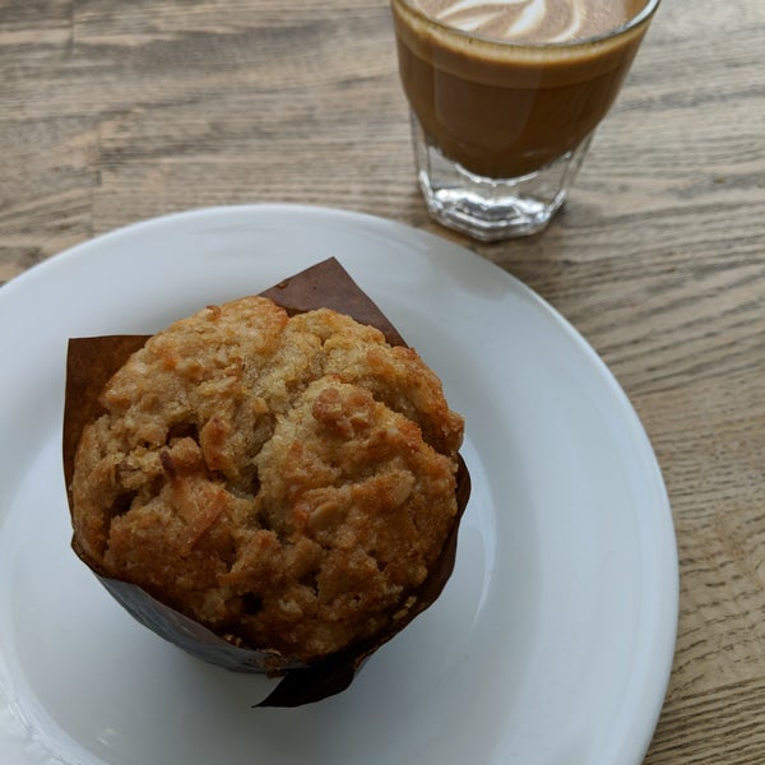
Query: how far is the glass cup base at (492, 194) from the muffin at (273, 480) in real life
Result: 0.159 meters.
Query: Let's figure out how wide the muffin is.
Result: 0.083 meters.
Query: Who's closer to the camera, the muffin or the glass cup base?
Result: The muffin.
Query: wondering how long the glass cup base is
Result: 0.045 meters.
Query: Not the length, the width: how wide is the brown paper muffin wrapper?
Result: 0.088 meters.
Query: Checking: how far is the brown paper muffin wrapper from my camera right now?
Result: 0.276 meters.
